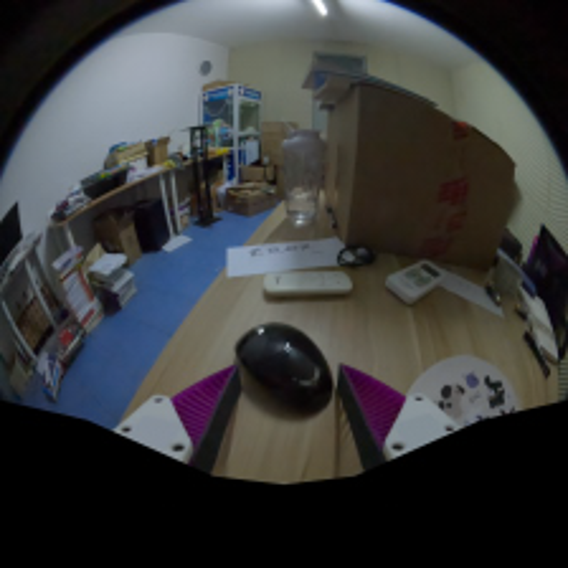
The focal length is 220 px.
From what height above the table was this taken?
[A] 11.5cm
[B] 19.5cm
[B]
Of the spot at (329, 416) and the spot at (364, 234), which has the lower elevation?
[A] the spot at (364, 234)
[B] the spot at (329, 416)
[B]
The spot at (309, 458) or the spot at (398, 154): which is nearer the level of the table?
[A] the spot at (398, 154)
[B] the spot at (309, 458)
[B]
